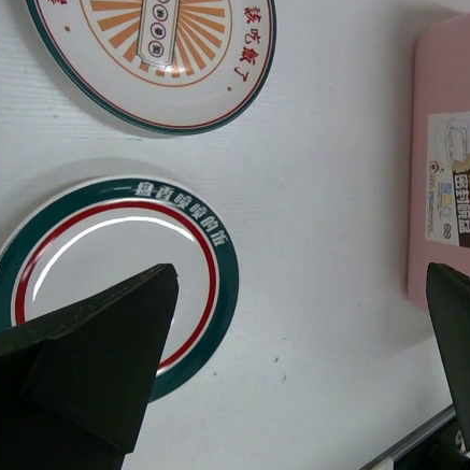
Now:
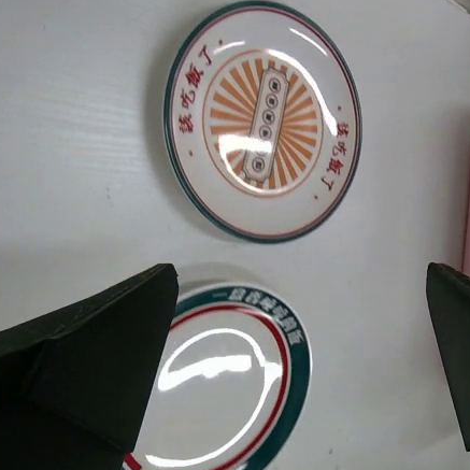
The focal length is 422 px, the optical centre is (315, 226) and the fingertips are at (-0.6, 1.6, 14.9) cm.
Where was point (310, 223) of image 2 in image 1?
[224, 114]
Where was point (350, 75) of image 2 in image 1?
out of view
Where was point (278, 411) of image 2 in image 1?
[208, 315]
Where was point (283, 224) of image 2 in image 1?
[192, 115]
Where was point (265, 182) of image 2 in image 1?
[166, 69]
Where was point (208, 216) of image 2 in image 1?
[99, 103]
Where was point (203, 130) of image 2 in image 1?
[80, 4]
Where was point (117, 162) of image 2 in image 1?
out of view
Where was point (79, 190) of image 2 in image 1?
out of view
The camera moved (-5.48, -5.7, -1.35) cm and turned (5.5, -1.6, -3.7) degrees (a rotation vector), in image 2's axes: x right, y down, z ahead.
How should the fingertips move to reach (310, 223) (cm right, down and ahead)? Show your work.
In image 1: (224, 114)
Lens distortion: small
With the camera's turn undone = (224, 114) rotated by (-5.5, 1.6, 3.7) degrees = (244, 152)
Shift in y = 152 - 223 = -71 px
Pixels from centre = 152 - 226 = -74 px
Depth = (focal length × move down - pixels from centre × move ahead) / shift = (422 × (-5.7) - (-74) × (-1.35)) / (-71) = (-2405.4 - 99.9) / (-71) = -2505.3 / (-71) = 35.3 cm
Right of the camera = (x - centre x) × depth / focal length = (310 - 315) × 35.3 / 422 = -0.4 cm
Down from the camera = (y - centre y) × depth / focal length = (223 - 226) × 35.3 / 422 = -0.3 cm
Offset = (right, down, depth) - fingertips = (-0.4, -0.3, 35.3) - (-0.6, 1.6, 14.9) = (0.2, -1.9, 20.4) cm
Is that point where the fingertips would close? no
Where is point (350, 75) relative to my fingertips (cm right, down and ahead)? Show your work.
In image 1: out of view, so can't triangulate
Depth by eye ≈ 36.5 cm
Right of the camera = (x - centre x) × depth / focal length = (350 - 315) × 36.5 / 422 = 3.0 cm
Down from the camera = (y - centre y) × depth / focal length = (75 - 226) × 36.5 / 422 = -13.1 cm
Offset = (right, down, depth) - fingertips = (3.0, -13.1, 36.5) - (-0.6, 1.6, 14.9) = (3.6, -14.7, 21.6) cm
Is that point where the fingertips would close? no
